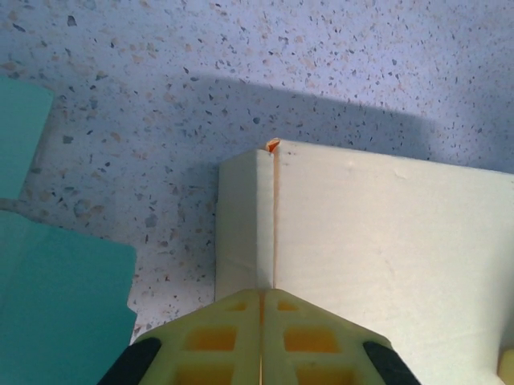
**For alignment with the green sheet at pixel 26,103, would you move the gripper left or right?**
Left.

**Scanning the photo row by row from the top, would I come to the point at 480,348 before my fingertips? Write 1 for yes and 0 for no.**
0.

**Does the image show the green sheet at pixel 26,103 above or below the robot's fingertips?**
Above.

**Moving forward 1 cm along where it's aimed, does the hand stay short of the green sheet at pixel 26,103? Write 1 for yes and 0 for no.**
1

